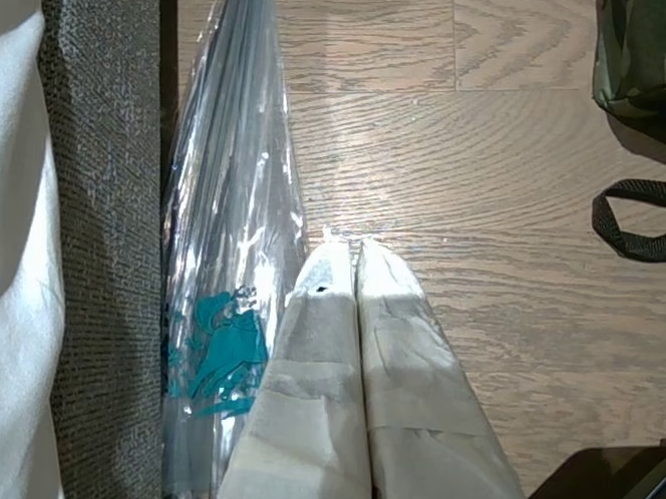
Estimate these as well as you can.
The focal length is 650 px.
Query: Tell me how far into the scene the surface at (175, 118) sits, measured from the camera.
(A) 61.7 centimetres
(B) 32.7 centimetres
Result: A
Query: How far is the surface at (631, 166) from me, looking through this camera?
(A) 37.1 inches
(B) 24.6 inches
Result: B
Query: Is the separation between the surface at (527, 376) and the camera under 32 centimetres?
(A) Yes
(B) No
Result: B
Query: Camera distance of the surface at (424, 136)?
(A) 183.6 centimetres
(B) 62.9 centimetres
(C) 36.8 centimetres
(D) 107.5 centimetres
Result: B
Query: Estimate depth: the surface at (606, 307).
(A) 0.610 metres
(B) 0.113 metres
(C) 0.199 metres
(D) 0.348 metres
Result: A
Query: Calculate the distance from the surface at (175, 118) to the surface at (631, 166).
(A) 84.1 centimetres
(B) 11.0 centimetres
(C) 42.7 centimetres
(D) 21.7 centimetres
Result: C
